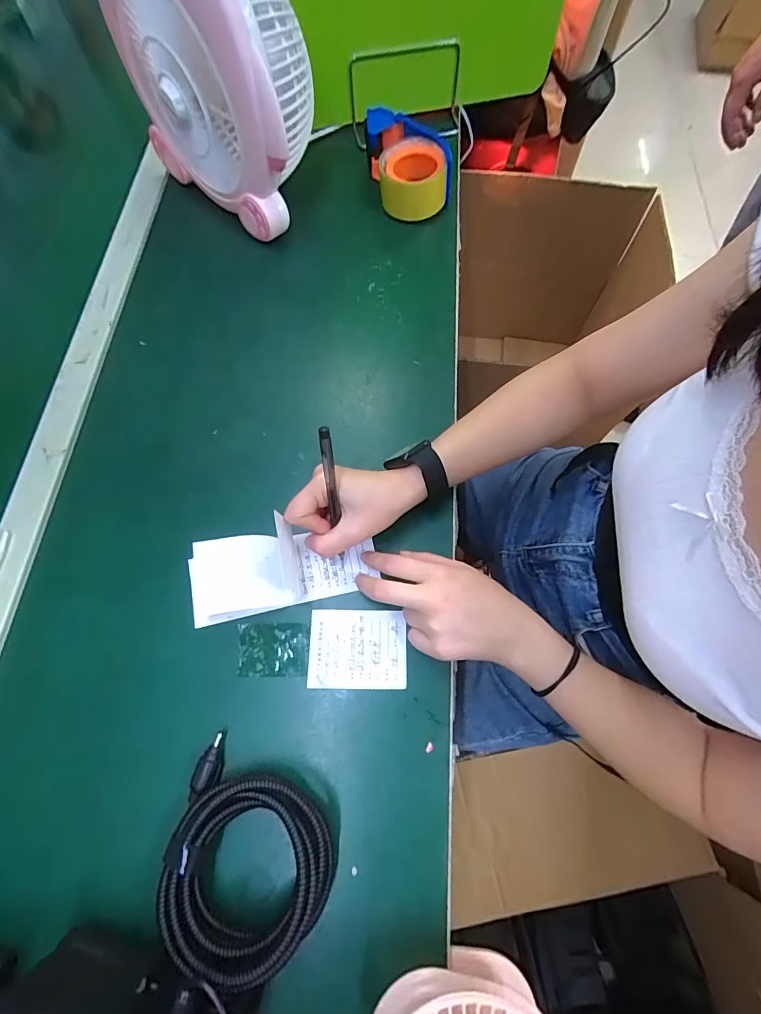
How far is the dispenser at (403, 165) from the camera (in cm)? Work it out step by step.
Endpoints: (407, 115), (407, 223)
Actual size ≈ 13.7 cm
Size in pixels = 223 − 115 = 108 px
Focal length ≈ 430 px
Depth = focal length × actual size ÷ size in pixels = 430 × 13.7 ÷ 108 = 54.5 cm
